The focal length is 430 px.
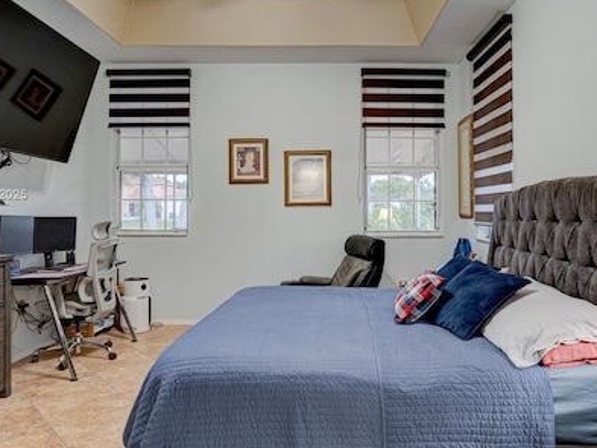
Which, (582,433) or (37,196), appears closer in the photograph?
(582,433)

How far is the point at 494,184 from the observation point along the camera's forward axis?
131 inches

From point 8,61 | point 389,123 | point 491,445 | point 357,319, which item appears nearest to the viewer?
point 491,445

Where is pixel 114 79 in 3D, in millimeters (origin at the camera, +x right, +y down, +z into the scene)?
(-1873, -1486, 4399)

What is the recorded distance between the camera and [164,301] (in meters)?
4.51

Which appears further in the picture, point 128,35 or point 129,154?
point 129,154

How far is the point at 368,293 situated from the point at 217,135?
2.51 meters

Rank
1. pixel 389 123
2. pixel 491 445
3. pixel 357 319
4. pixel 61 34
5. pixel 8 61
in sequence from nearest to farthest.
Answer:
pixel 491 445 → pixel 357 319 → pixel 8 61 → pixel 61 34 → pixel 389 123

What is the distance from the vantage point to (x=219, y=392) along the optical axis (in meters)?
1.45

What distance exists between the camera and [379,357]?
1.55 meters

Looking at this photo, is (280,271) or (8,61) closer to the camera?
(8,61)

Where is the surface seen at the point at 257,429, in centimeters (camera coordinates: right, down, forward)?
(-13, 65, 143)

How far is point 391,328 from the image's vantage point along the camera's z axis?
191cm

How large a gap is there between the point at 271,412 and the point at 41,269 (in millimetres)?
2914

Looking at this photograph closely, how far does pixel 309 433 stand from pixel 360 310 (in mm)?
903

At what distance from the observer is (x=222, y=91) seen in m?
4.36

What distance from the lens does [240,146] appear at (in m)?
4.37

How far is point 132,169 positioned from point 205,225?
980 mm

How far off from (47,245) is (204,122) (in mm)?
1794

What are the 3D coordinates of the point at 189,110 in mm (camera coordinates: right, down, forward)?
(-1105, -1167, 4355)

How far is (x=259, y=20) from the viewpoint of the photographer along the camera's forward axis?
378cm

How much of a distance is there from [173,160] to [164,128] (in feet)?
1.13

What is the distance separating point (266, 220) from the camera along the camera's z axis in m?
4.41
